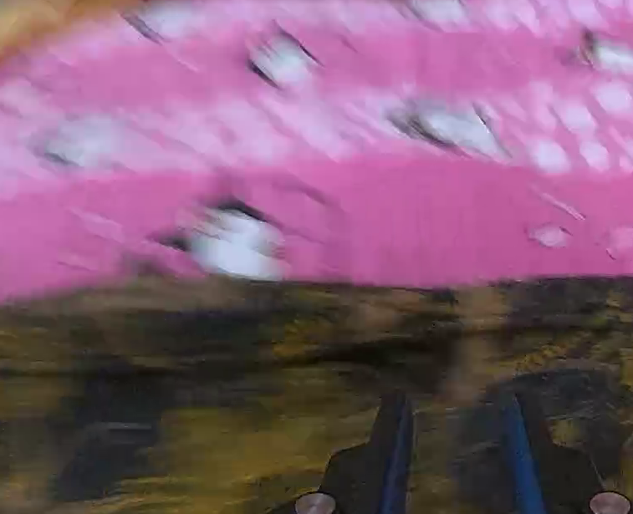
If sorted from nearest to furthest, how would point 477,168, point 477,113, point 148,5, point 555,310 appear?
point 555,310, point 477,168, point 477,113, point 148,5

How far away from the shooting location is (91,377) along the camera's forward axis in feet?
0.577

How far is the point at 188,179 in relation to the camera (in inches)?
8.62

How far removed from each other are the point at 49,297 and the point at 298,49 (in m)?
0.190

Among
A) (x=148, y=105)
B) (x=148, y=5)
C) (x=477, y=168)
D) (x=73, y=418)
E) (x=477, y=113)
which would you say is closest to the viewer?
(x=73, y=418)

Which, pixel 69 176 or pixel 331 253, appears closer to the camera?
pixel 331 253

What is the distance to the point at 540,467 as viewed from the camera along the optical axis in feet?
0.263

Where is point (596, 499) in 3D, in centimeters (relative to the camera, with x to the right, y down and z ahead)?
(4.2, 3.9, 6.6)

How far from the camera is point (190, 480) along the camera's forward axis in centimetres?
15.3

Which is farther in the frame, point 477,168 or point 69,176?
point 69,176

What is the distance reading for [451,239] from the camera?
0.177 meters

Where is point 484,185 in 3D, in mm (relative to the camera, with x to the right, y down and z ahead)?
(63, -28, 187)

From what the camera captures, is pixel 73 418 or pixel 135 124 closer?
pixel 73 418

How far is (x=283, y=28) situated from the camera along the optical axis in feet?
0.993

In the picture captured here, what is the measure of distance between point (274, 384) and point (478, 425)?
2.53 inches

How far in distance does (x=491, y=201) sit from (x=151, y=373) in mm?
137

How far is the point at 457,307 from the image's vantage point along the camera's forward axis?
0.518 ft

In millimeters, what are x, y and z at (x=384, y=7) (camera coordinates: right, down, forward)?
(37, -167, 316)

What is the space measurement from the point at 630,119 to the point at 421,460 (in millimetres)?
182

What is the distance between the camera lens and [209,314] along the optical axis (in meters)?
0.175

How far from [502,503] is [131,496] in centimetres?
12.0

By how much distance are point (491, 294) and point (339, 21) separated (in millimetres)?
222

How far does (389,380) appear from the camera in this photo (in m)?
0.154
